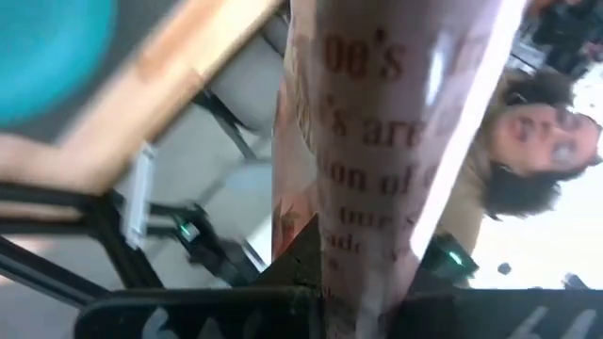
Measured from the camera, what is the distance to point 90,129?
0.373m

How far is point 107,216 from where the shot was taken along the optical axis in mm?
432

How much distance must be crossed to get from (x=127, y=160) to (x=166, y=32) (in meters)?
0.200

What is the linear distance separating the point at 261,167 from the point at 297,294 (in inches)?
34.75

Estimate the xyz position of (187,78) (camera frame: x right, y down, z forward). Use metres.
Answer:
(-0.161, -0.130, 0.420)

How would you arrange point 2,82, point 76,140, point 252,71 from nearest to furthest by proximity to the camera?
point 2,82
point 76,140
point 252,71

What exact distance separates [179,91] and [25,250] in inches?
9.84

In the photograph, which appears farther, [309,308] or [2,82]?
[2,82]

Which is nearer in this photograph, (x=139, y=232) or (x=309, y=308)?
(x=309, y=308)

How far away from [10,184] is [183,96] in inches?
8.75

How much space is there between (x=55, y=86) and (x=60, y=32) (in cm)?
4.8

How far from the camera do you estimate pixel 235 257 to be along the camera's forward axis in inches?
24.20

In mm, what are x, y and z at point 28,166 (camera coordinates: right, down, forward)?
(-320, -7, 350)

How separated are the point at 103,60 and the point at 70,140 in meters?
0.111

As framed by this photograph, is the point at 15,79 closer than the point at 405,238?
No

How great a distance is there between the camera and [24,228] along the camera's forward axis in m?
0.379

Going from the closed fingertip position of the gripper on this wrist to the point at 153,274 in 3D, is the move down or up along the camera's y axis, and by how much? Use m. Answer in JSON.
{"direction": "down", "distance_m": 0.119}

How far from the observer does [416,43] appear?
1.57 inches

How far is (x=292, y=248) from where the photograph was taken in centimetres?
7.5

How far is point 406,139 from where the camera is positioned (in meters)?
0.045

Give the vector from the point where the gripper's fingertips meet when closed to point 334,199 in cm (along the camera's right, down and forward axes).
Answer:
(-0.5, -1.4, -5.6)

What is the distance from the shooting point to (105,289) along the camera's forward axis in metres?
0.335

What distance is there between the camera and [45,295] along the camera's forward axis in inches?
11.81

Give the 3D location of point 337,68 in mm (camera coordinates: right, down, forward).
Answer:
(5, -15, 44)

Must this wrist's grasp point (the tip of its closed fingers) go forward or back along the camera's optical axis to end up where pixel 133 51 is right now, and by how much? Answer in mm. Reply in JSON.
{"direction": "forward", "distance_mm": 233}

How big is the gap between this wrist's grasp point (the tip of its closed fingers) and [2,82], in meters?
0.325

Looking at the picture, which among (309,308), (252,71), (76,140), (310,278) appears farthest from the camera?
(252,71)
